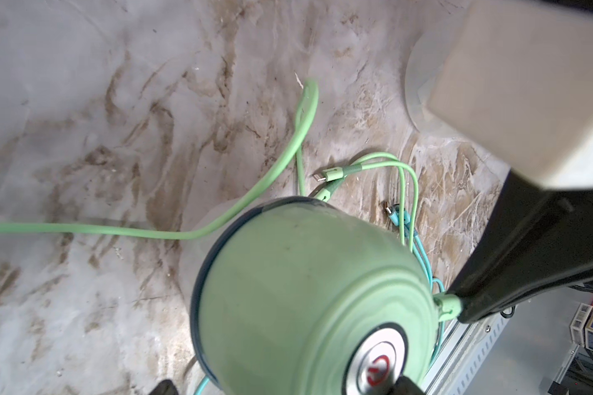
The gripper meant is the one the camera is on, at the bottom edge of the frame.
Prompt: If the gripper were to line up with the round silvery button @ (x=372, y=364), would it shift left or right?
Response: right

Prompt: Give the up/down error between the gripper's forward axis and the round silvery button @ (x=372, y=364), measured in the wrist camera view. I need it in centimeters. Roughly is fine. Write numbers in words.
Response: up: two centimetres

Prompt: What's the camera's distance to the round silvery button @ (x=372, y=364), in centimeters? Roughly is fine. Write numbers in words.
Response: eight centimetres

